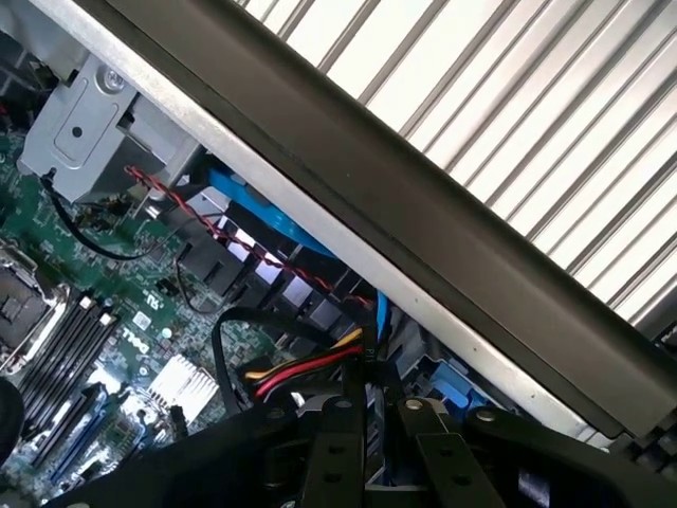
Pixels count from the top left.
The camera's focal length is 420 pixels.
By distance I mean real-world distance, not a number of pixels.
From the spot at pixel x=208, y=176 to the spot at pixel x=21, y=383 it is 31.5 cm.
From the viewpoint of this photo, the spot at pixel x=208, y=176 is 18.5 cm away.
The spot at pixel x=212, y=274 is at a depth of 24.7 cm.
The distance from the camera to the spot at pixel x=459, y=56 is 30.5 cm.
